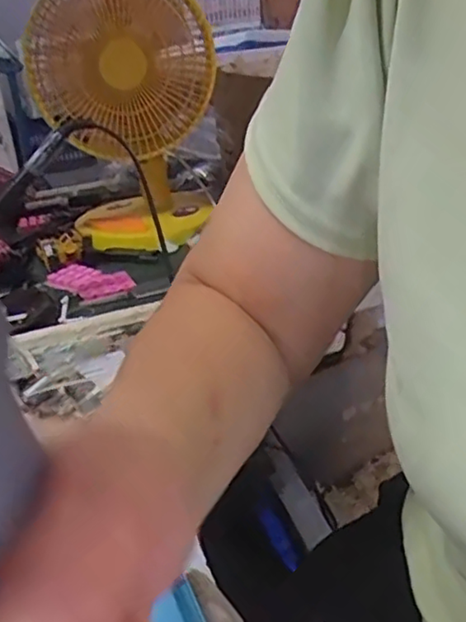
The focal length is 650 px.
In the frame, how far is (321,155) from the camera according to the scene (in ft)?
0.925

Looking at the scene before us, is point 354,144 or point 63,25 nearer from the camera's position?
point 354,144

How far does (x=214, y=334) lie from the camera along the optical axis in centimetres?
31.3

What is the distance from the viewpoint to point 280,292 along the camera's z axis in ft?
1.113

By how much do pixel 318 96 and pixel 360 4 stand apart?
0.126 ft

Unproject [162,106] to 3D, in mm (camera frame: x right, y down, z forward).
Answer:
(-85, -248, 783)

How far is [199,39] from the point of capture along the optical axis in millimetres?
779

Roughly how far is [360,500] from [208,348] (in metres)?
0.830

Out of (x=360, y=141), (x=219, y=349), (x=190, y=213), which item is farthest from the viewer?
(x=190, y=213)

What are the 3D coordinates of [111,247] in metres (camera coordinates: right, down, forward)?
(-0.151, -0.080, 0.810)

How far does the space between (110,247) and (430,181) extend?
24.28 inches

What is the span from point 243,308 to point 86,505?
242 millimetres

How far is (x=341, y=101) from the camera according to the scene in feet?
0.882

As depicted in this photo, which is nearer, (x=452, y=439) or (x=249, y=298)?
(x=452, y=439)

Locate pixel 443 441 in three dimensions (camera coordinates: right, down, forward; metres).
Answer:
(0.080, 0.050, 0.248)

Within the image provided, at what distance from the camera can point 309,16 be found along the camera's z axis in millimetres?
268

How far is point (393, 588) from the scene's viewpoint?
1.710ft

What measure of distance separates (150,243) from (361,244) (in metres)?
0.557

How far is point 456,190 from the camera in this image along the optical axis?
22.6cm

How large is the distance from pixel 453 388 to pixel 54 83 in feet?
2.244

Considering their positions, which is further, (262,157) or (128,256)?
(128,256)

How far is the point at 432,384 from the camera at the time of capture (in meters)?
0.244

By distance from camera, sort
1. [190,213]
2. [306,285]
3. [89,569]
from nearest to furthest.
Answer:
[89,569] → [306,285] → [190,213]
